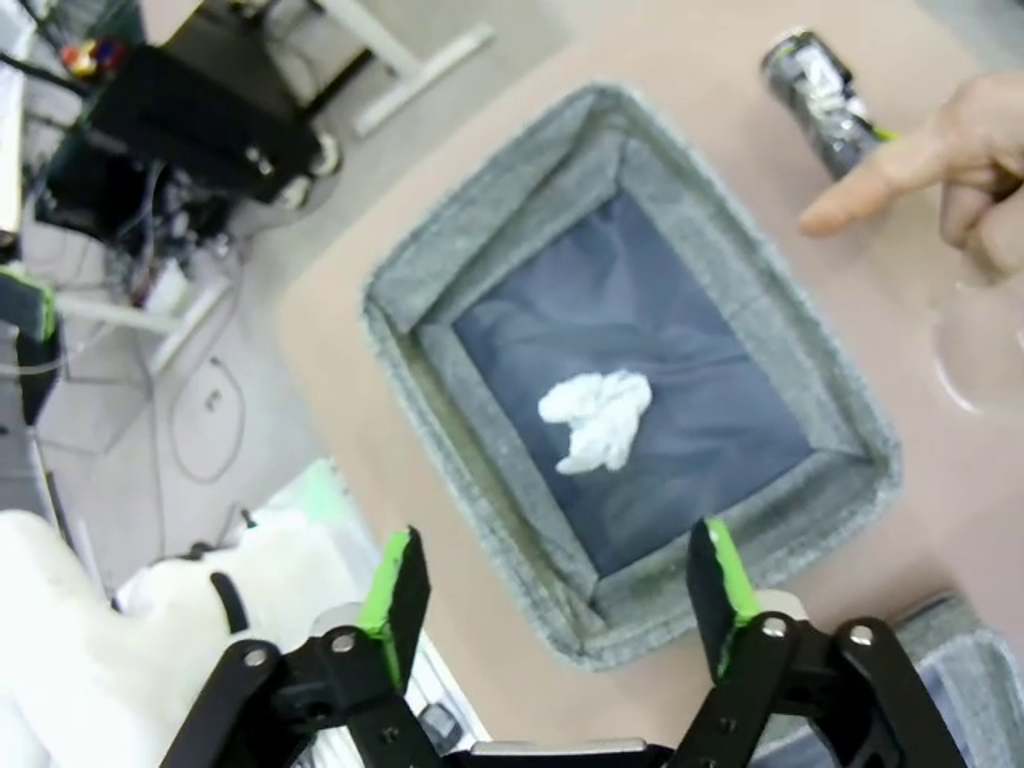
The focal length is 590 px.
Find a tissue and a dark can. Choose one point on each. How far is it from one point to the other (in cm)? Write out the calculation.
Tissue: pixel (594, 420), depth ≈ 35.5 cm
Dark can: pixel (818, 93), depth ≈ 29.5 cm
Offset in the image plane ≈ 24.7 cm
Depth offset = 35.5 − 29.5 = 6.0 cm
Straight-line distance = √(offset in the image plane² + depth offset²) = √(24.7² + 6.0²) = 25.4 cm
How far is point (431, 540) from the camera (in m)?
0.43
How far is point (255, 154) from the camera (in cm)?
139.1
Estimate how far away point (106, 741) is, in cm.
27.4
